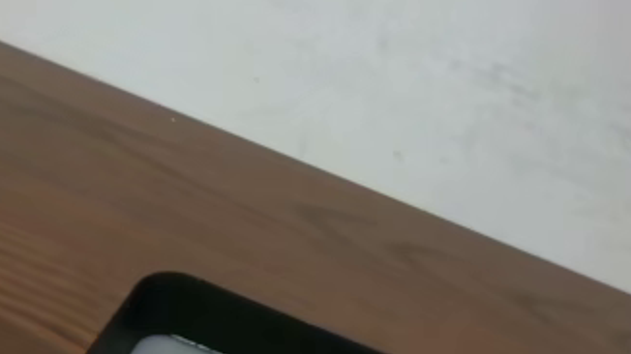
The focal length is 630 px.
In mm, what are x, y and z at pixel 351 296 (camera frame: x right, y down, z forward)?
(25, 86, 446)

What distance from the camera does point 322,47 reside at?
57.0cm

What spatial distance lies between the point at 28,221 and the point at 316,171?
291 millimetres

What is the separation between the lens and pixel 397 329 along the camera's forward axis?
430mm

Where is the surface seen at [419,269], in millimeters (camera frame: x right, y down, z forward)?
(84, 77, 514)

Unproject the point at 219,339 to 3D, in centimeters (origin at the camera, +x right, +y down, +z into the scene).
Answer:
(-5.2, 8.9, 33.4)

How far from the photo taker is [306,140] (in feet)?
1.989

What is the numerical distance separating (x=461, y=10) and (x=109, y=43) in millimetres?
320

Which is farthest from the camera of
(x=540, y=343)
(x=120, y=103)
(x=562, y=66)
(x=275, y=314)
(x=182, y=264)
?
(x=120, y=103)

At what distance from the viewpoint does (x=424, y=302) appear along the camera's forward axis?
0.473 metres

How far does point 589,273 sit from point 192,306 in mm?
442

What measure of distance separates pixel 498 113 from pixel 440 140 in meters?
0.055

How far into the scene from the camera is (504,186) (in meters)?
0.596

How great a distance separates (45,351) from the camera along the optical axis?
305 mm

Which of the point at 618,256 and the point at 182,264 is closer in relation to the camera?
the point at 182,264

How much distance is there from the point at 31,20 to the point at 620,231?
0.590m

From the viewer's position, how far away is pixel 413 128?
587mm

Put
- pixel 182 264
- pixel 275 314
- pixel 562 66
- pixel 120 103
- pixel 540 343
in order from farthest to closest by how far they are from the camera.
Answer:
pixel 120 103 > pixel 562 66 > pixel 540 343 > pixel 182 264 > pixel 275 314

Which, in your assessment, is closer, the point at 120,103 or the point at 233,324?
the point at 233,324

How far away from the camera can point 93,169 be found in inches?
18.73

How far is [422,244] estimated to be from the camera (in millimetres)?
555

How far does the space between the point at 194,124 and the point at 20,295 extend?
11.98 inches

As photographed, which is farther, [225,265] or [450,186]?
[450,186]
